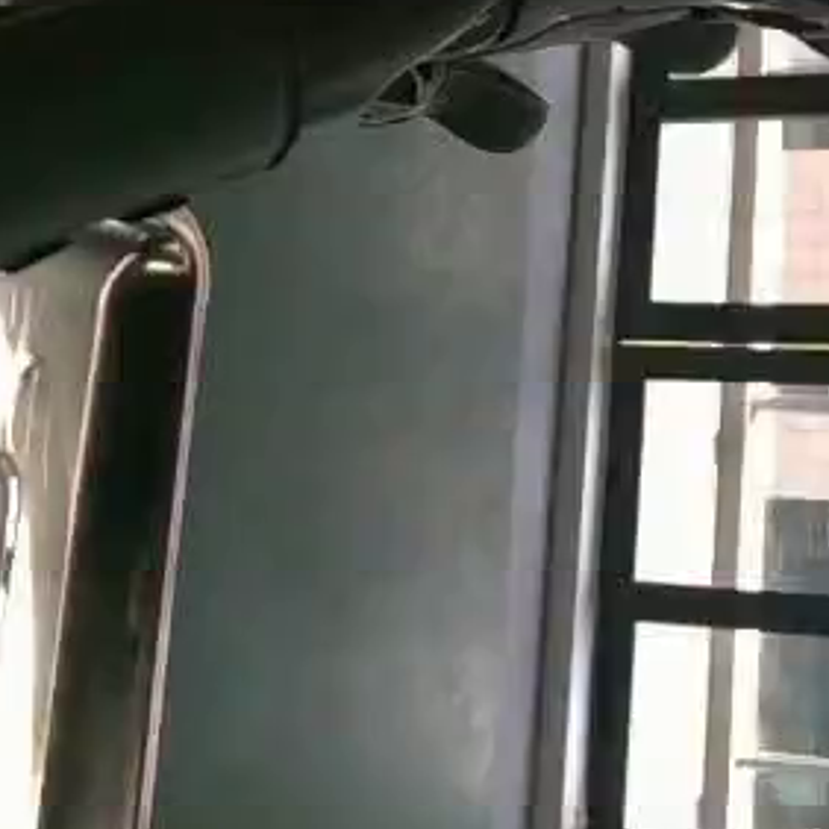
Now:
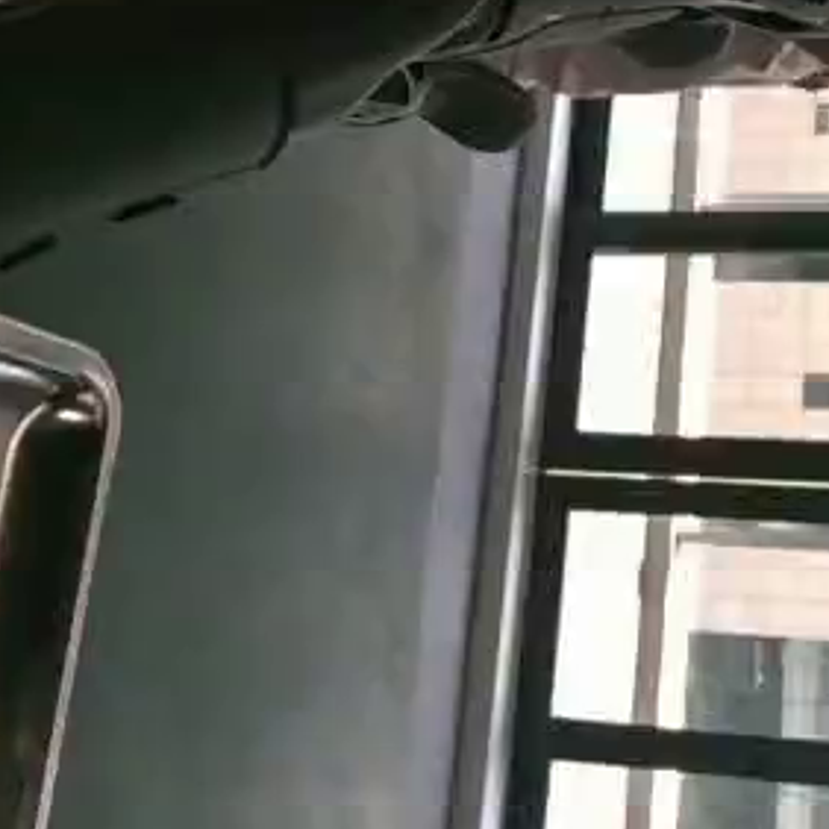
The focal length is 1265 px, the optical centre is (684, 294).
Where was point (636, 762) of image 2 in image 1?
[717, 623]
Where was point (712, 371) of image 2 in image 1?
[783, 239]
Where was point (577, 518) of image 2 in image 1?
[653, 387]
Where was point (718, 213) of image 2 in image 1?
[785, 76]
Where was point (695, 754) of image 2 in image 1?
[773, 614]
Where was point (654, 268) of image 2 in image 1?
[722, 136]
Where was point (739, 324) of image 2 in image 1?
[808, 191]
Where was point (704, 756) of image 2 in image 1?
[781, 617]
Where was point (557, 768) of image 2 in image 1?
[641, 630]
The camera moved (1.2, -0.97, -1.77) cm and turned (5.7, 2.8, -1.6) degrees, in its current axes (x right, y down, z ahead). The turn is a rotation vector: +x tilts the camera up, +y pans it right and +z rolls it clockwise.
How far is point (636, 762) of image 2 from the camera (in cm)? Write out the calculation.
In image 1: (717, 623)
Lens distortion: small
Corrected for the turn = (717, 623) rotated by (-5.7, -2.8, 1.6) degrees = (644, 761)
Shift in x = 644 - 636 = 8 px, too small to triangulate
Depth by eye ≈ 199.9 cm
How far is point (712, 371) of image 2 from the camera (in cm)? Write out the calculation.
In image 1: (783, 239)
Lens distortion: small
Corrected for the turn = (783, 239) rotated by (-5.7, -2.8, 1.6) degrees = (721, 367)
Shift in x = 721 - 712 = 9 px, too small to triangulate
Depth by eye ≈ 216.6 cm
